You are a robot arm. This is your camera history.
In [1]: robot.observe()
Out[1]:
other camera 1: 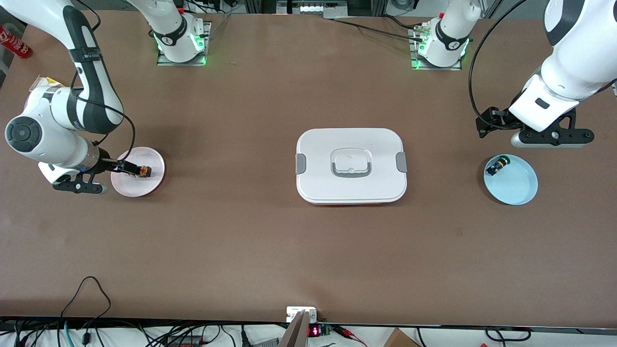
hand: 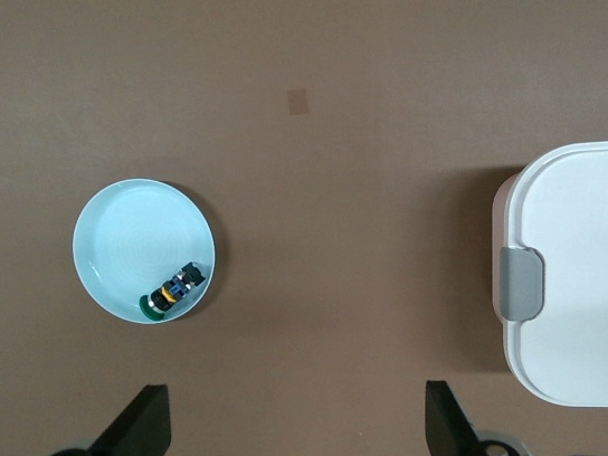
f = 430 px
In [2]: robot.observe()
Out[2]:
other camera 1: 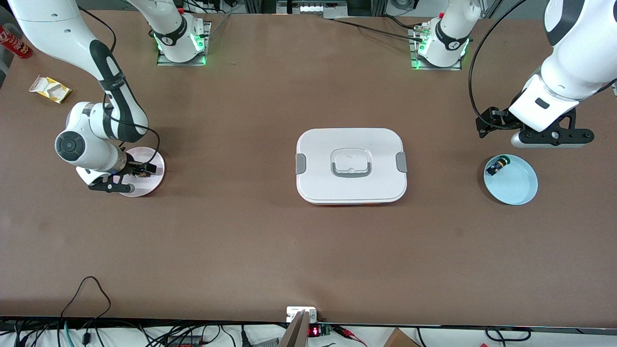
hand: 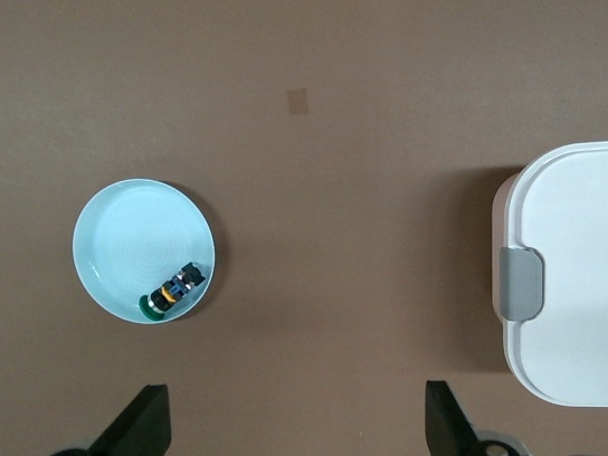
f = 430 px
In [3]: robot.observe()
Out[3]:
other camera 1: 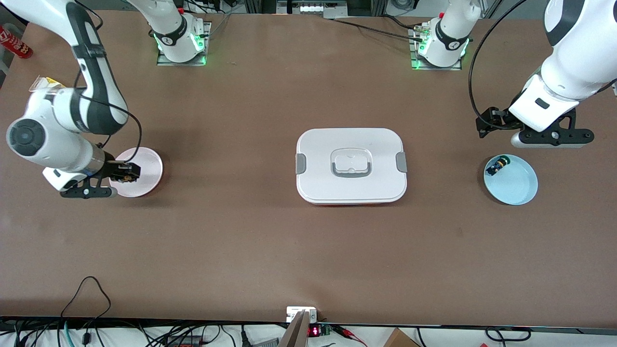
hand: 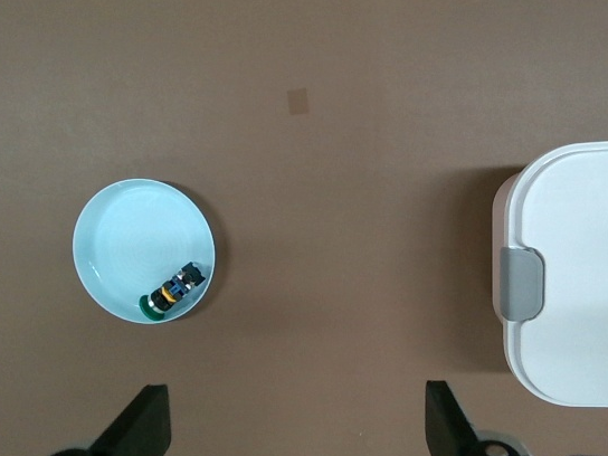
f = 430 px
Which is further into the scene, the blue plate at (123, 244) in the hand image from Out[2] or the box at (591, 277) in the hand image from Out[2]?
the blue plate
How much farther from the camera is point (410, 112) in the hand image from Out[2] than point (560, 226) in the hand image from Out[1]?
0.149 meters
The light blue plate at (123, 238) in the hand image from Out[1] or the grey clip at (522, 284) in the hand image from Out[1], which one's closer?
the grey clip
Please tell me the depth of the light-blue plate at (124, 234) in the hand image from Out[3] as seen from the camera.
around 0.571 meters
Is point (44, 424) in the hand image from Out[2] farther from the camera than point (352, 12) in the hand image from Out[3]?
yes
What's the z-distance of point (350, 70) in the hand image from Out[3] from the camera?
around 0.506 meters
